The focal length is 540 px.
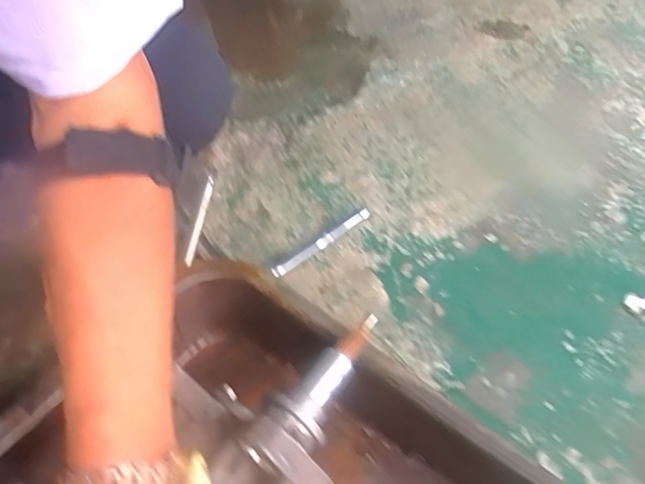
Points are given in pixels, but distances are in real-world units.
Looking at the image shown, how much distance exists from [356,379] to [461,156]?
1.298 ft

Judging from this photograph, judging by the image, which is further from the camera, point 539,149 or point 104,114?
point 539,149

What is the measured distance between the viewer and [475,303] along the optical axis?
2.056 feet

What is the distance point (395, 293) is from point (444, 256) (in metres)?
0.089

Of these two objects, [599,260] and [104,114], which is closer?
[104,114]

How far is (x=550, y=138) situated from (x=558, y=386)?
413 millimetres

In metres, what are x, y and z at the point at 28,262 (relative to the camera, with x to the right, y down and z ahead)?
(-0.321, 0.022, 0.592)

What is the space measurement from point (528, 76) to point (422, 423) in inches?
25.49

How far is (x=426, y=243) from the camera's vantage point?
2.231 feet

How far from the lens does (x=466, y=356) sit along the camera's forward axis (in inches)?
22.93

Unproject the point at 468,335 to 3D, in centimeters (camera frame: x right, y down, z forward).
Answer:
(16.1, 10.3, 59.9)

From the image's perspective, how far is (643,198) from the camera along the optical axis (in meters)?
0.752

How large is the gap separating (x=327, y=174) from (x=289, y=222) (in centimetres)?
10.9

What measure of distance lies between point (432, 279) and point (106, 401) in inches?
17.83

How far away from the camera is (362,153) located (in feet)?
2.583

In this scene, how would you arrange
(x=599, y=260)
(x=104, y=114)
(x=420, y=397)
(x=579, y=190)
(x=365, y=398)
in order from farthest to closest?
(x=579, y=190), (x=599, y=260), (x=365, y=398), (x=420, y=397), (x=104, y=114)

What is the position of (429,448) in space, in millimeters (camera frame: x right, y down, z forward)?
(98, 188, 497)

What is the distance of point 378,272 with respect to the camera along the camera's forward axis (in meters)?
0.643

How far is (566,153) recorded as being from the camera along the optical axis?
0.804 metres

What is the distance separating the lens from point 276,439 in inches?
11.79

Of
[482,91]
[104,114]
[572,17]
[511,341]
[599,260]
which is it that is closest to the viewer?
[104,114]

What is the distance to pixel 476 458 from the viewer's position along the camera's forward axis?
1.572 ft

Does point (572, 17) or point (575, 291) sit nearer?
point (575, 291)
